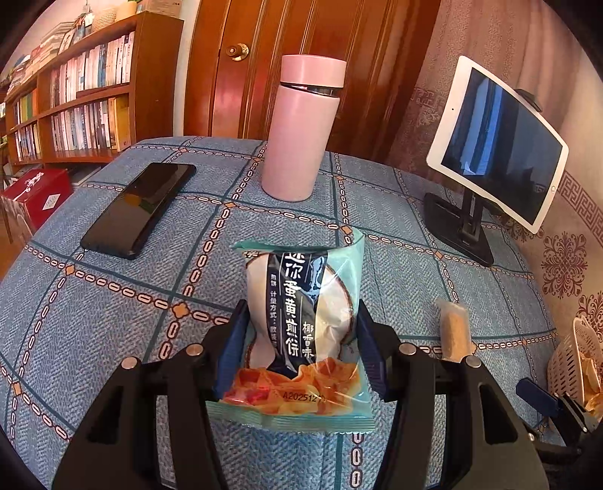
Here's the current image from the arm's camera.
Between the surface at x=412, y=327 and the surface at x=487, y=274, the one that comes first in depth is the surface at x=412, y=327.
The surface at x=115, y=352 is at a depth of 10.3cm.
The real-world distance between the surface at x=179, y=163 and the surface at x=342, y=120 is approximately 63.7cm.
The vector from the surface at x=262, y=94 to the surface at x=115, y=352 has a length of 84.2cm.
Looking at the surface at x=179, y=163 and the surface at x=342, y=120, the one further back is the surface at x=342, y=120.
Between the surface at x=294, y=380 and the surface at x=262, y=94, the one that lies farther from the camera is the surface at x=262, y=94.
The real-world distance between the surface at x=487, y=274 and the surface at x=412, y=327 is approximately 18.9cm.
